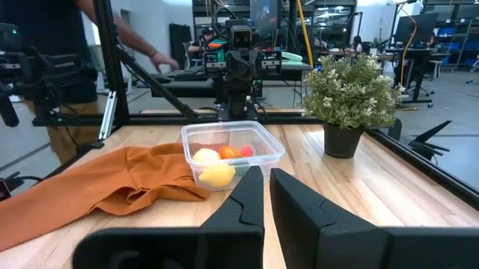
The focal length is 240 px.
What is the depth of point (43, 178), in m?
0.443
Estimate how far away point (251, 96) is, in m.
0.742
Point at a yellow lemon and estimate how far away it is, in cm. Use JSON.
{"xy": [217, 175], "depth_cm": 39.2}
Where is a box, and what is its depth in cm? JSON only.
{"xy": [235, 134], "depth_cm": 53.9}
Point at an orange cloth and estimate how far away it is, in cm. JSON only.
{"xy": [138, 175], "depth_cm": 43.8}
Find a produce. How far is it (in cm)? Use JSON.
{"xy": [228, 152], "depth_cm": 45.9}
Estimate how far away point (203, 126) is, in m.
0.511
